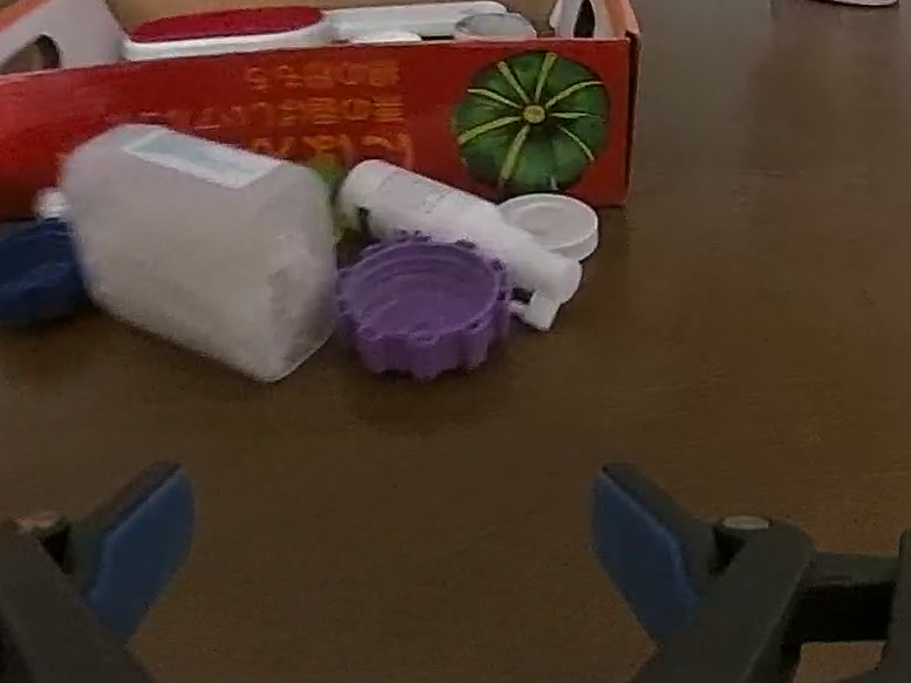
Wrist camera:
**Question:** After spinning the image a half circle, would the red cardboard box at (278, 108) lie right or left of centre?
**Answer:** Right.

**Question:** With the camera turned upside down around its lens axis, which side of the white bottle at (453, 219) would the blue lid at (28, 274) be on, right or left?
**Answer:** Right.

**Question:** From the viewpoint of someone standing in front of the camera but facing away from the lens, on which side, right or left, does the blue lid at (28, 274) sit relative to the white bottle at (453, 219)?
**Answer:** Left.

